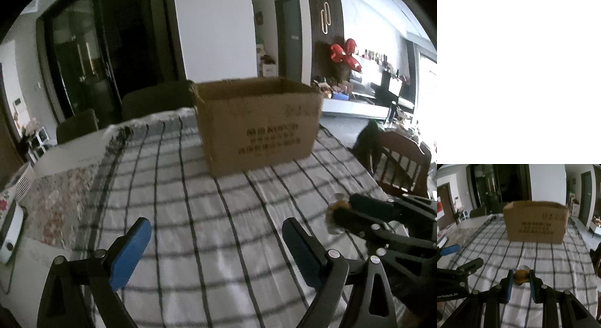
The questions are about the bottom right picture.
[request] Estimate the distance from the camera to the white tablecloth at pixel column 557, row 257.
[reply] Its depth is about 24.5 centimeters.
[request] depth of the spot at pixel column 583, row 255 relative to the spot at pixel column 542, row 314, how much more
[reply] My estimate is 10.5 centimeters.
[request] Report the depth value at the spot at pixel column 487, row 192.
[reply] It's 140.2 centimeters away.
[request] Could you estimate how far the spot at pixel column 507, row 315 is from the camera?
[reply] Around 12.6 centimeters.
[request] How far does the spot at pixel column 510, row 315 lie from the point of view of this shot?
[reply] It's 12.6 centimeters away.
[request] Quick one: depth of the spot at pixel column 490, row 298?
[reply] Maybe 5.5 centimeters.
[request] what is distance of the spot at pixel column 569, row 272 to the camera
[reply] Its depth is about 19.0 centimeters.
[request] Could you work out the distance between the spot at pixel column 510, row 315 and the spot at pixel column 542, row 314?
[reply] Just about 7.4 centimeters.
